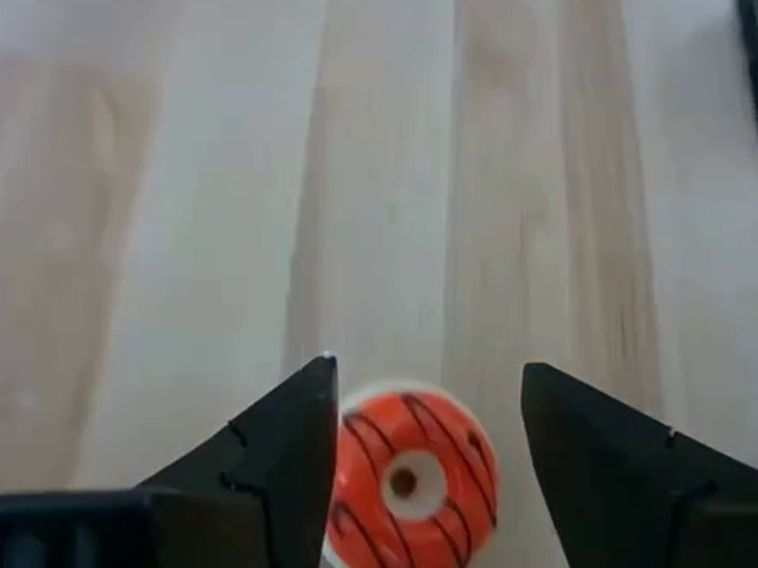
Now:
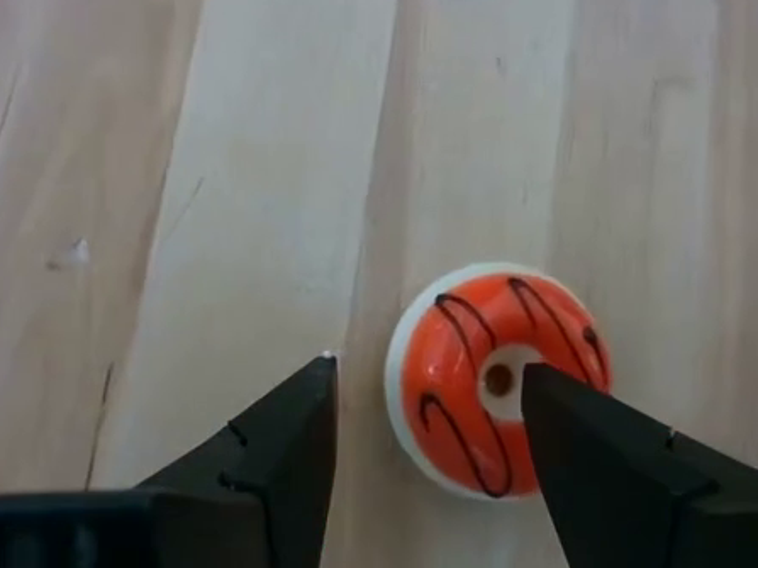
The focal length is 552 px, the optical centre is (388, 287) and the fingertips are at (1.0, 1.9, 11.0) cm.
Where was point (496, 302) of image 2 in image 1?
[393, 418]
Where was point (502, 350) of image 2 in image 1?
[401, 458]
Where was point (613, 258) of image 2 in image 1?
[497, 369]
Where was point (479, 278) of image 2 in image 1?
[379, 397]
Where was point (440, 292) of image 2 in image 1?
[347, 412]
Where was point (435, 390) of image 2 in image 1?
[346, 499]
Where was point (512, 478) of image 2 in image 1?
out of view
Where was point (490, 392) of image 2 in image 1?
[395, 495]
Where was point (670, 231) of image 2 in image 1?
[544, 343]
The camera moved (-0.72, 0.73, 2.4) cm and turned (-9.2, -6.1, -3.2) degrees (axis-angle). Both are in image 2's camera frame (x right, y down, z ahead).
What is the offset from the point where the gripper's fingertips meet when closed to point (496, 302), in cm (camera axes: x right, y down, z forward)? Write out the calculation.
Match in image 1: (393, 418)
Lens distortion: small
With the camera's turn undone = (393, 418) rotated by (9.2, 6.1, 3.2) degrees = (447, 329)
Parallax in x = 447 - 496 = -49 px
Pixels from centre = 447 - 388 = 59 px
Depth = (focal length * move right - pixels from centre * move ahead) / parallax = (552 * (-0.72) - 59 * 2.4) / (-49) = (-397.44 - 141.6) / (-49) = -539.04 / (-49) = 11.0 cm
Right of the camera = (x - centre x) * depth / focal length = (496 - 388) * 11.0 / 552 = 2.2 cm
Down from the camera = (y - centre y) * depth / focal length = (302 - 287) * 11.0 / 552 = 0.3 cm
From the fingertips = (right, down, depth) - fingertips = (2.2, 0.3, 11.0) - (1.0, 1.9, 11.0) = (1.2, -1.6, 0.0) cm
Would the fingertips close on that exact spot? maybe
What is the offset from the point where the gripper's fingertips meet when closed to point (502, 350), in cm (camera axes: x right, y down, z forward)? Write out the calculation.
Match in image 1: (401, 458)
Lens distortion: small
With the camera's turn undone = (401, 458) rotated by (9.2, 6.1, 3.2) degrees = (452, 368)
Parallax in x = 452 - 502 = -50 px
Pixels from centre = 452 - 388 = 64 px
Depth = (focal length * move right - pixels from centre * move ahead) / parallax = (552 * (-0.72) - 64 * 2.4) / (-50) = (-397.44 - 153.6) / (-50) = -551.04 / (-50) = 11.0 cm
Right of the camera = (x - centre x) * depth / focal length = (502 - 388) * 11.0 / 552 = 2.3 cm
Down from the camera = (y - centre y) * depth / focal length = (350 - 287) * 11.0 / 552 = 1.3 cm
From the fingertips = (right, down, depth) - fingertips = (2.3, 1.3, 11.0) - (1.0, 1.9, 11.0) = (1.3, -0.6, 0.0) cm
Would the fingertips close on that exact spot? yes
